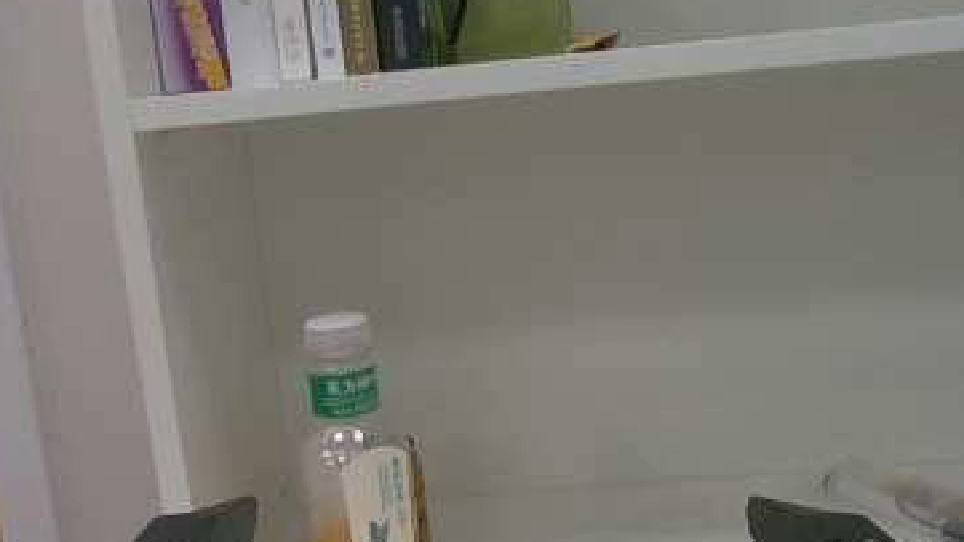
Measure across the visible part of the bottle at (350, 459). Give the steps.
Real size ≈ 6.8 cm
Edge pixels: (301, 464), (410, 454)
Size in pixels = √((410 − 301)² + (464 − 454)²) = 109 px
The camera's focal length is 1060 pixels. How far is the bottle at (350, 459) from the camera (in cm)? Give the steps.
Distance = focal length × real size / size in pixels = 1060 × 6.8 / 109 = 66.1 cm
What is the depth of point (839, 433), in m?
0.84
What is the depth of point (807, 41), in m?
0.56
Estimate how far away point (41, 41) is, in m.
0.83
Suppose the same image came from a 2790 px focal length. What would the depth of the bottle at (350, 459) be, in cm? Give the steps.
Distance = focal length × real size / size in pixels = 2790 × 6.8 / 109 = 174.1 cm
